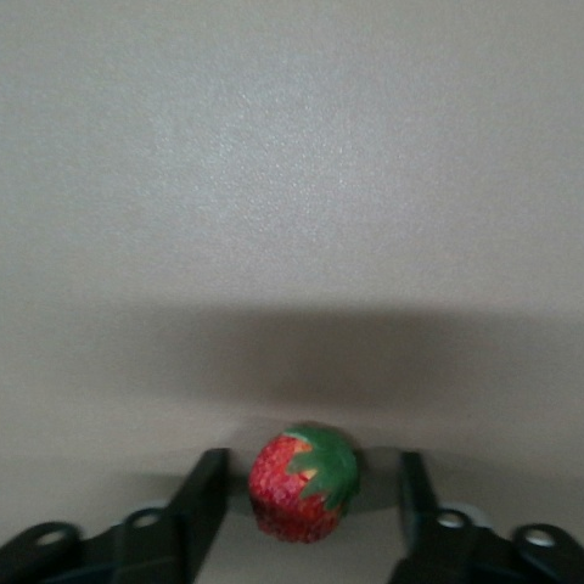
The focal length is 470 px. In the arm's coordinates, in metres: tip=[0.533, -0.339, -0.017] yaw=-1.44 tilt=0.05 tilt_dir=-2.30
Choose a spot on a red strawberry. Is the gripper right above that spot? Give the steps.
Red strawberry: pixel (303, 481)
Spot straight below the gripper: (311, 475)
Gap right in the picture ~ 0.000 m
Gap up in the picture ~ 0.014 m
Picture right, in the arm's axes = (cos(yaw), sin(yaw)) = (cos(-1.44), sin(-1.44)) = (0.130, -0.991)
Picture up, in the arm's axes = (-sin(yaw), cos(yaw)) = (0.991, 0.130)
Move = gap right * picture right + gap up * picture up = 0.000 * (0.130, -0.991) + 0.014 * (0.991, 0.130) = (0.014, 0.002) m
Target = tip + move = (0.533, -0.339) + (0.014, 0.002) = (0.547, -0.337) m
Distance to move = sqrt(0.014**2 + 0.002**2) = 0.014 m
Lined up (within 0.02 m)? 0.014 < 0.02, so yes
